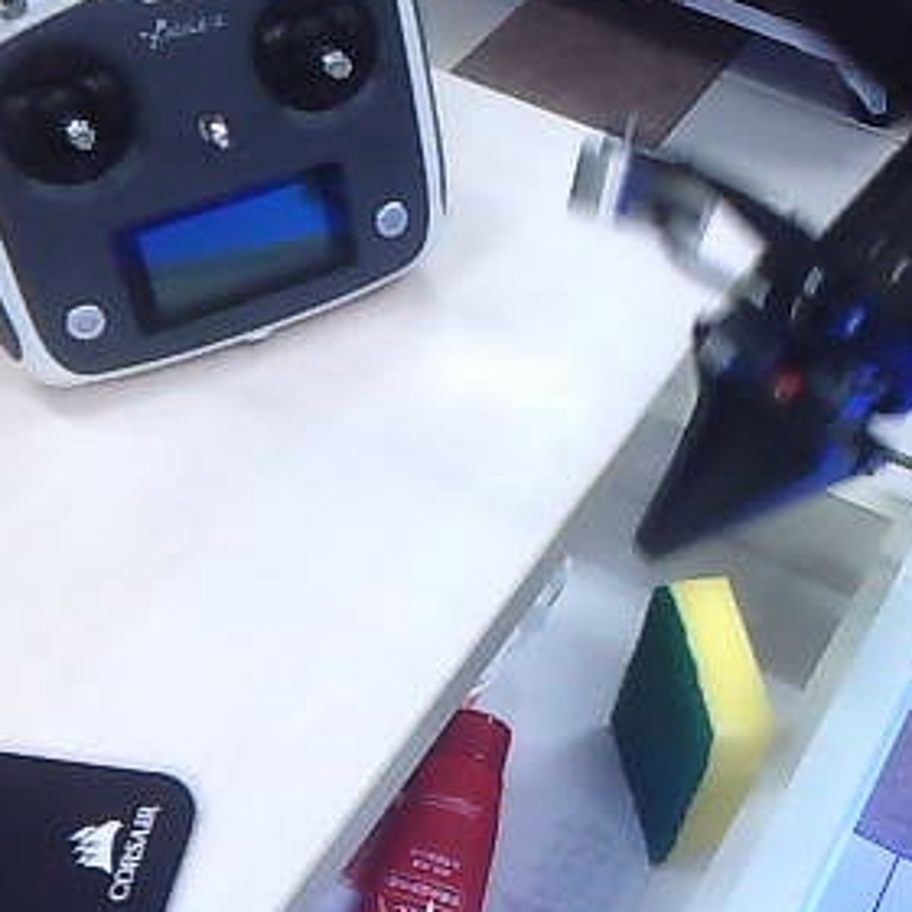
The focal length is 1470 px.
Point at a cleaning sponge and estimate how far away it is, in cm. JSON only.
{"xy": [692, 718], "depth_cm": 53.7}
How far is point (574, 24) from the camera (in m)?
2.080
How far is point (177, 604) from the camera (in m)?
0.489
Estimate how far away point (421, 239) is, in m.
0.577
